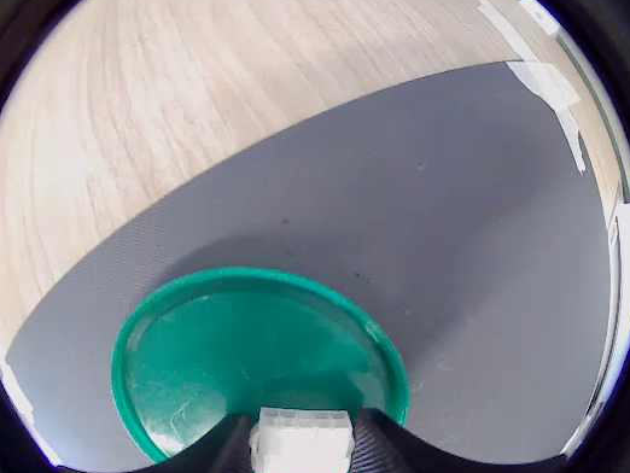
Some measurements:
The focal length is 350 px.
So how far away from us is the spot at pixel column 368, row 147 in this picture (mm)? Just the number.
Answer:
113
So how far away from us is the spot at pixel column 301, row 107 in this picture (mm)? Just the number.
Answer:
115
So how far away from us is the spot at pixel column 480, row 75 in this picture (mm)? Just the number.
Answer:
126
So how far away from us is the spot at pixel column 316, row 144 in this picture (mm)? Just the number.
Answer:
111
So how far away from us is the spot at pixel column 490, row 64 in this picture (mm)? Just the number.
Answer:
129
